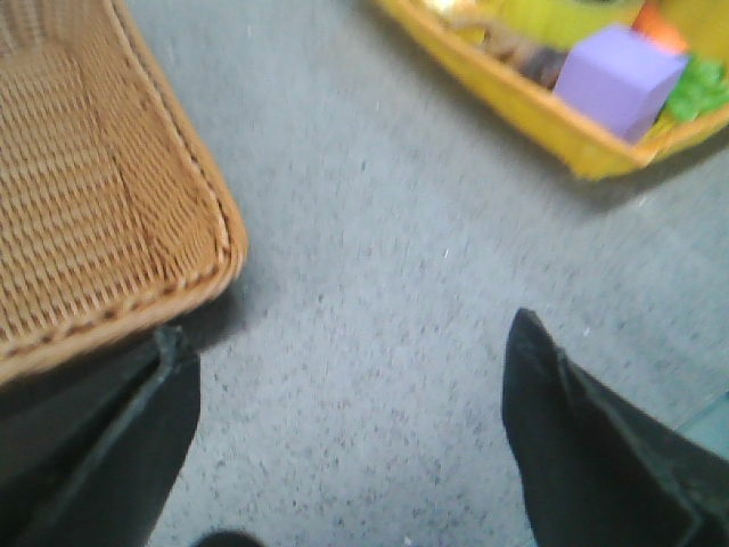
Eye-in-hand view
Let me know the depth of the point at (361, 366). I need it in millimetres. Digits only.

299

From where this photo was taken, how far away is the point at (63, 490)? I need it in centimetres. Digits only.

6.8

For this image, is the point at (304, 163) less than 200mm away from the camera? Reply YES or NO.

NO

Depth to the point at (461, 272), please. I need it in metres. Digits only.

0.345

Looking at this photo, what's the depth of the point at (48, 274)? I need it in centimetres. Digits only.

30.5

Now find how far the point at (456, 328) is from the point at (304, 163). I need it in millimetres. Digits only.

164

